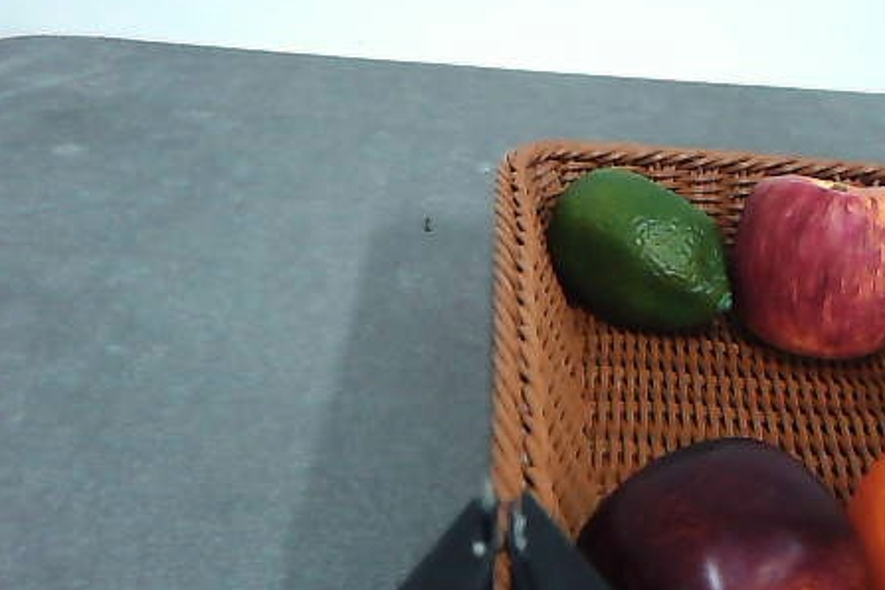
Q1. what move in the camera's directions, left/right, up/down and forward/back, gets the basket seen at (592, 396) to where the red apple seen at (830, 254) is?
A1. 3.4 inches right / 2.1 inches up / 0.2 inches back

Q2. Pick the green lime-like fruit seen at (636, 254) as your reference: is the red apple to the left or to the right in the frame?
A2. Right

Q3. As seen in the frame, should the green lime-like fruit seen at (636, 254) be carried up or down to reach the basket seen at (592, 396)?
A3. Down

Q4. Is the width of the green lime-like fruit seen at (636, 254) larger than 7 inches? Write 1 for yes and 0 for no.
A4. 0

